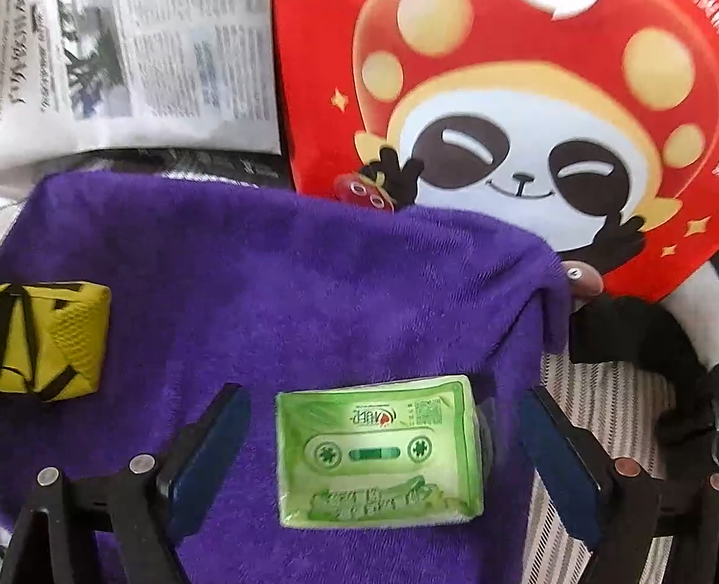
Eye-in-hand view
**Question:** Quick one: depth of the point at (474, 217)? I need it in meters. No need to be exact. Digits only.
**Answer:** 0.16

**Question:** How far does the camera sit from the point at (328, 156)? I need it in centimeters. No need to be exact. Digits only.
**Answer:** 17

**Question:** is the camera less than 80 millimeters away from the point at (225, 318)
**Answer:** No.

